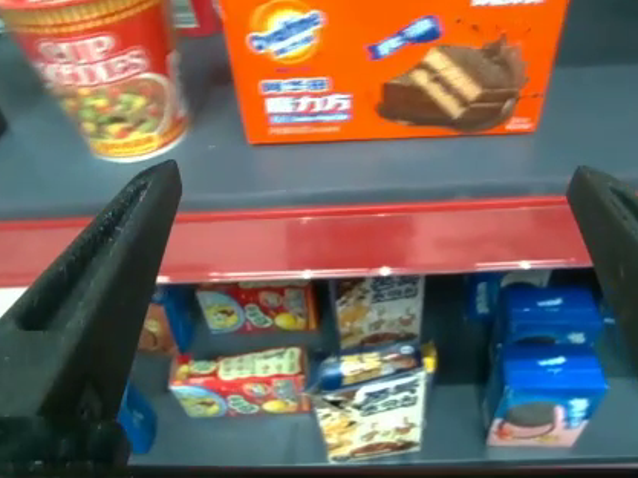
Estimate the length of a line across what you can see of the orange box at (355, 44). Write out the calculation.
True span ~ 17.2 cm
Endpoints: (229, 51), (559, 33)
Span in the image = sqrt((559 - 229)**2 + (51 - 33)**2) = 330 px
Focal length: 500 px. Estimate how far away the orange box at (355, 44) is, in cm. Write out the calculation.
Distance from the camera = focal length * true span / span in the image = 500 * 17.2 / 330 = 26.1 cm
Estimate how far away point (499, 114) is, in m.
0.292
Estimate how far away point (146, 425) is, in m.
0.572
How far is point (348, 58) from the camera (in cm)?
26.7
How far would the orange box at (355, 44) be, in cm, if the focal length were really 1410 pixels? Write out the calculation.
Distance from the camera = focal length * true span / span in the image = 1410 * 17.2 / 330 = 73.5 cm
